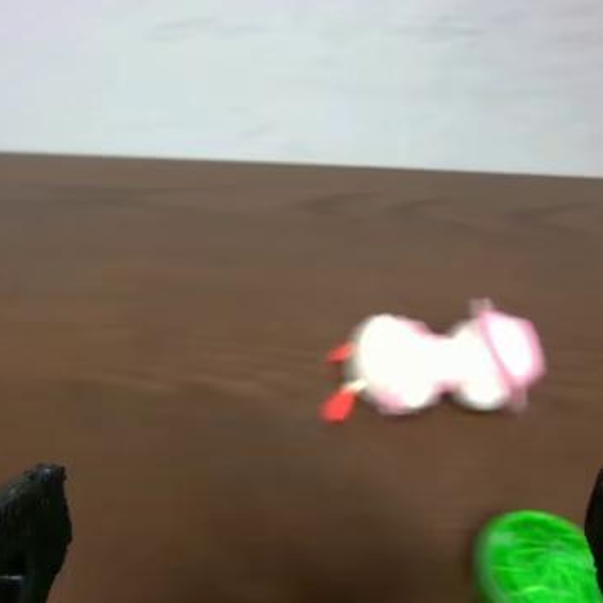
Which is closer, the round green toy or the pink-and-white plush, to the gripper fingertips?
The round green toy is closer.
